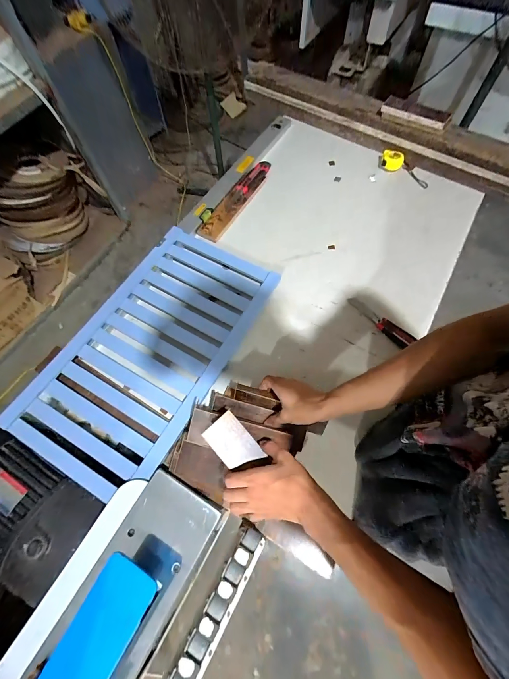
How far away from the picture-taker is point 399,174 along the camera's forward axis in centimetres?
88.3

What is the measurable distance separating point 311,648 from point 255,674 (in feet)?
0.728

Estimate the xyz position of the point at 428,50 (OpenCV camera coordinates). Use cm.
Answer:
(80.0, -133.1, 133.5)

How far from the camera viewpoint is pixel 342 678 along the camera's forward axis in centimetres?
104.9

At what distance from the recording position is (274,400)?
550mm

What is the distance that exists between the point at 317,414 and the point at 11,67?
158.3cm

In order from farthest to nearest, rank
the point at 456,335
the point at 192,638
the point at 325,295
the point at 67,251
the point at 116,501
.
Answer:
1. the point at 67,251
2. the point at 325,295
3. the point at 116,501
4. the point at 192,638
5. the point at 456,335

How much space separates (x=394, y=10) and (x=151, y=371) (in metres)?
2.073

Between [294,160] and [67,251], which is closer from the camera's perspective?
[294,160]

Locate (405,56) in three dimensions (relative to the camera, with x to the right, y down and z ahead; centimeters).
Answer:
(99.1, -185.2, 189.6)

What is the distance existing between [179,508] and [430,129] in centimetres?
117.5

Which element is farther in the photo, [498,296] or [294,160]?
[498,296]

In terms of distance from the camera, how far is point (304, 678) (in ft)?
3.556

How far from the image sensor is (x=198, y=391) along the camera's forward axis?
615 millimetres

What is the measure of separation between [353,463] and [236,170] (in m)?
0.871

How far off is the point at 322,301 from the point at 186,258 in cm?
36.6

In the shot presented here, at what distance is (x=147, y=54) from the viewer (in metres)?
1.445

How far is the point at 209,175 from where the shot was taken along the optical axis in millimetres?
2092

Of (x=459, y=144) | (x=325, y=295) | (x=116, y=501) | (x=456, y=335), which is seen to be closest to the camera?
(x=456, y=335)

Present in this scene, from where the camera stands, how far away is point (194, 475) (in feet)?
1.738

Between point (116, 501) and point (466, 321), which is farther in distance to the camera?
point (116, 501)

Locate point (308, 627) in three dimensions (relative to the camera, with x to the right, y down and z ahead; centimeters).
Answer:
(19.9, 106.9, 107.5)

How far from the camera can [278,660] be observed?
3.619 feet
